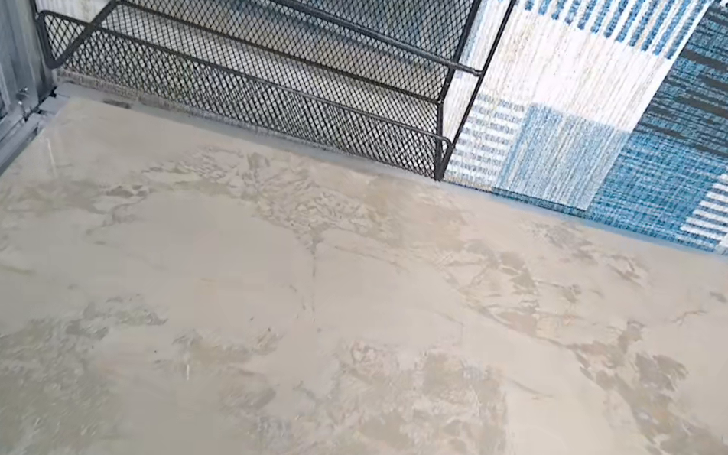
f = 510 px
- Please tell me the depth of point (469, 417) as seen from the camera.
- 38.9 cm
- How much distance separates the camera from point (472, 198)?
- 59.2 cm
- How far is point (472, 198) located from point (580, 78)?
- 17.0 cm
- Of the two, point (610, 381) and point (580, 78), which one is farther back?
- point (580, 78)
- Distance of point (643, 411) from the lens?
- 42.5 cm
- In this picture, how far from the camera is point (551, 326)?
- 47.4 cm
